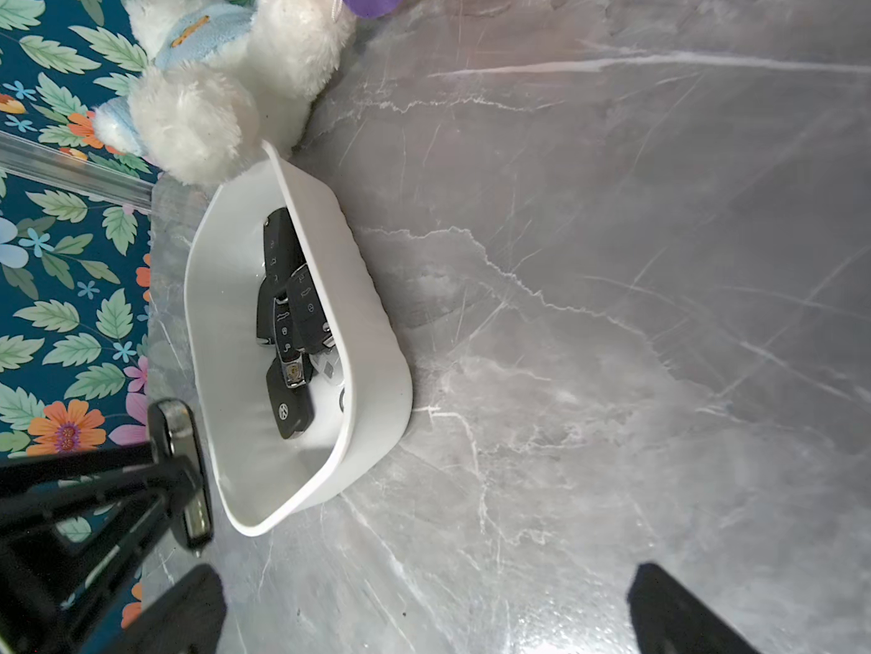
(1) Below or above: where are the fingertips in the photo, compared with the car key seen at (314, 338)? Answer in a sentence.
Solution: In the photo, the fingertips are below the car key seen at (314, 338).
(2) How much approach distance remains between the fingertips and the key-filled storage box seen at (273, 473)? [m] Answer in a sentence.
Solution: The along-axis distance from the fingertips to the key-filled storage box seen at (273, 473) works out to 0.185 m.
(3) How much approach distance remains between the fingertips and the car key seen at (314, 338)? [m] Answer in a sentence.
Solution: The along-axis distance from the fingertips to the car key seen at (314, 338) works out to 0.187 m.
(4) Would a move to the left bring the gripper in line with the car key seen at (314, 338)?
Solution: Yes
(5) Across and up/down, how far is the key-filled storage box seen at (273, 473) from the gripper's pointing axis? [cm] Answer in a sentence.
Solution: The in-plane displacement from the gripper axis to the key-filled storage box seen at (273, 473) amounts to 10.6 cm left and 13.5 cm down.
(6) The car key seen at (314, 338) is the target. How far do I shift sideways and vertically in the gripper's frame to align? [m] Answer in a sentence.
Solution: In the gripper frame, pointing the fingers straight at the car key seen at (314, 338) calls for a shift of 0.064 m left and 0.029 m down.
